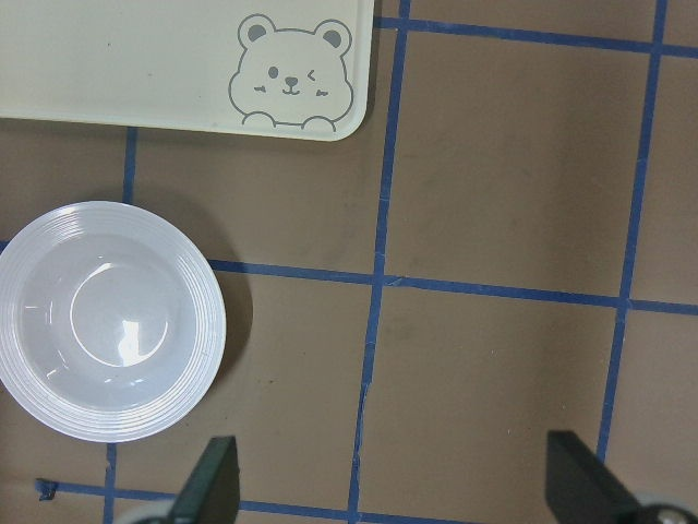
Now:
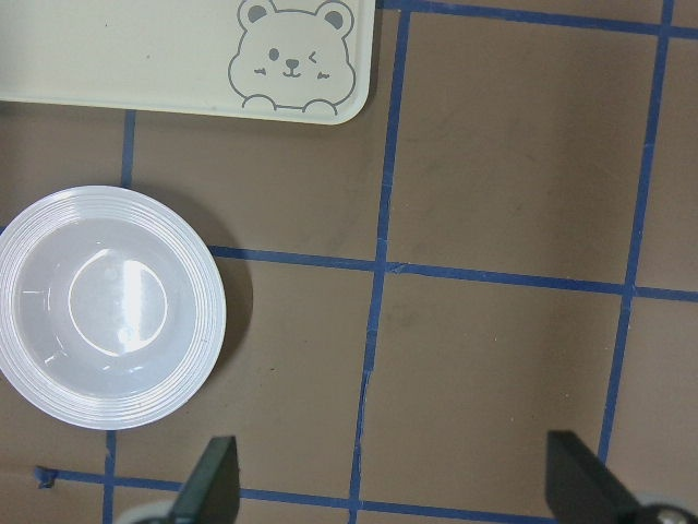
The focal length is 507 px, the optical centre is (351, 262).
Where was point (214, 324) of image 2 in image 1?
[214, 337]
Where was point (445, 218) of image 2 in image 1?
[442, 233]
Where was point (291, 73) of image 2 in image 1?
[291, 91]
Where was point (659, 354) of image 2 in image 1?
[654, 366]
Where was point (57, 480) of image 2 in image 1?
[57, 493]
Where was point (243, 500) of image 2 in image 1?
[242, 512]
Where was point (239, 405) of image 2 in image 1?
[239, 417]
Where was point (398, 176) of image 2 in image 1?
[396, 191]
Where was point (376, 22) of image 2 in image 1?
[374, 41]
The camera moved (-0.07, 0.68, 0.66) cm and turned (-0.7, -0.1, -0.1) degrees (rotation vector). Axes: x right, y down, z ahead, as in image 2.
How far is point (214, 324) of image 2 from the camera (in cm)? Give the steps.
Same point in image 1: (214, 337)
Lens distortion: small
Without the rotation = (214, 337) rotated by (0.7, 0.1, 0.1) degrees = (215, 330)
Disparity in y = 330 - 324 = 6 px, too small to triangulate
Depth ≈ 46.2 cm
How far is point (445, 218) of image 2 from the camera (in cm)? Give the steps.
Same point in image 1: (442, 233)
Lens distortion: small
Without the rotation = (442, 233) rotated by (0.7, 0.1, 0.1) degrees = (443, 227)
Disparity in y = 227 - 218 = 9 px, too small to triangulate
Depth ≈ 47.8 cm
